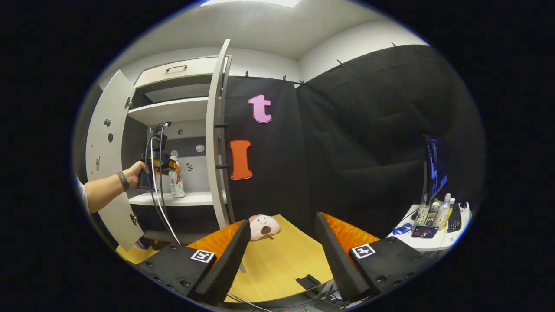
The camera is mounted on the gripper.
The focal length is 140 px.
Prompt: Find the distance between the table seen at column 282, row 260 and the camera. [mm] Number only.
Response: 552

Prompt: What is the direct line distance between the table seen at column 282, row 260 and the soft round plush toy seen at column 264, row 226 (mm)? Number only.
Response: 278

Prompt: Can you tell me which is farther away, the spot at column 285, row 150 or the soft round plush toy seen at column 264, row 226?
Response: spot at column 285, row 150

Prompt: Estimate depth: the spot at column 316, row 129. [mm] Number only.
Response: 1097

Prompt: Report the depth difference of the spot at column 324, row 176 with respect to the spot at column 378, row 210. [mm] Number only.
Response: 364

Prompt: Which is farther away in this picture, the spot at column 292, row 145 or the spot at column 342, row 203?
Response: spot at column 292, row 145

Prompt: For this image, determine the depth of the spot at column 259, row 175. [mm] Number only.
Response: 1028

